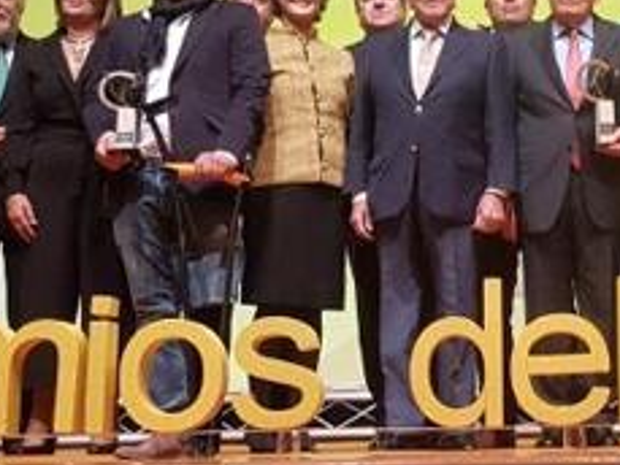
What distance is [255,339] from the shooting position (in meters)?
3.18

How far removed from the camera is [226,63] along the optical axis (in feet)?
13.1

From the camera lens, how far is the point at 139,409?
305 cm

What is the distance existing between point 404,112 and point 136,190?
75 cm

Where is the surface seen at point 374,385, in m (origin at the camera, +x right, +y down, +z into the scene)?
(0.19, 0.45, 4.31)

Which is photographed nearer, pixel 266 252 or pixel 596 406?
pixel 596 406

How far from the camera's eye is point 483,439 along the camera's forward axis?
3.39 metres

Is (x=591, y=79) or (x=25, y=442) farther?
(x=591, y=79)

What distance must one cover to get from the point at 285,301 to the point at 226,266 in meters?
0.22

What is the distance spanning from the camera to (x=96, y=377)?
315 centimetres

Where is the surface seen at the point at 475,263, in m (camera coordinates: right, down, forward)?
(0.46, 0.09, 4.06)

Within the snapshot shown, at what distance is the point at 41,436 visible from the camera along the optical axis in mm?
3242

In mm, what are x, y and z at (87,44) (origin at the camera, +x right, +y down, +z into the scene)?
(-637, -547, 4357)

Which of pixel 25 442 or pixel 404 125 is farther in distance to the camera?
pixel 404 125

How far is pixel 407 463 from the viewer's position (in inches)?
101

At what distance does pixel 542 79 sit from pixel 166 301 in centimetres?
122

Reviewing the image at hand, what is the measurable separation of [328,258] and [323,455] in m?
1.30

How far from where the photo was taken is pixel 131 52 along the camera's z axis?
160 inches

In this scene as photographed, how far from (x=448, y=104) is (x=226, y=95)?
0.61 m

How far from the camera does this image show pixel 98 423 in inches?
124

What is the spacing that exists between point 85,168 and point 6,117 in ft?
1.05
